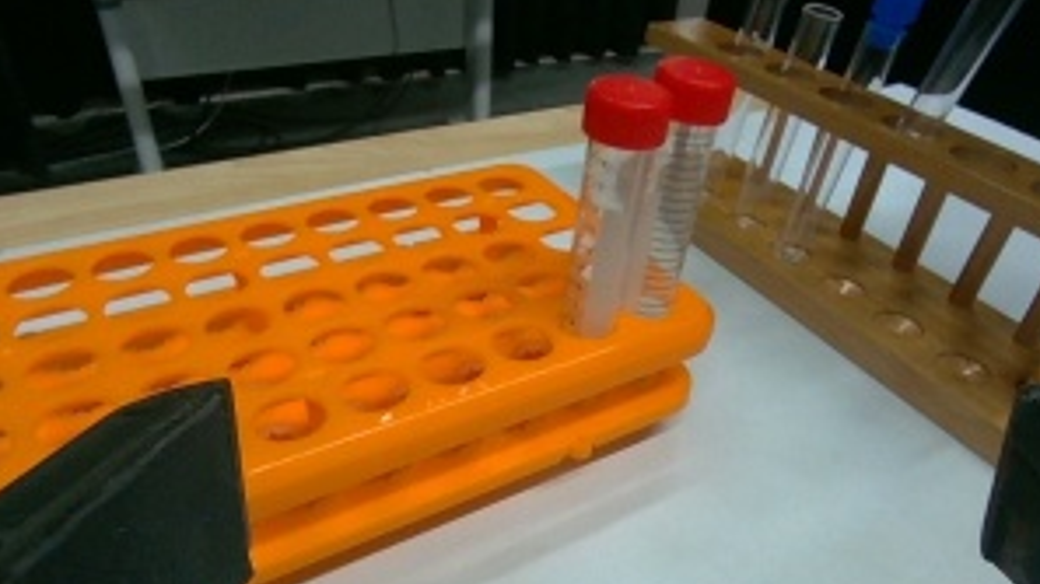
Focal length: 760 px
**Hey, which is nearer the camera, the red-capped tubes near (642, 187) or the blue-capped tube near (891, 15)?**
The red-capped tubes

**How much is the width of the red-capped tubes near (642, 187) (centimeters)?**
2.2 centimeters

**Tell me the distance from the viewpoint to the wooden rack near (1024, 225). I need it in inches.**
9.3 inches

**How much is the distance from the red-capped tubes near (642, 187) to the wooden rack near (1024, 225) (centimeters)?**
13.2 centimeters

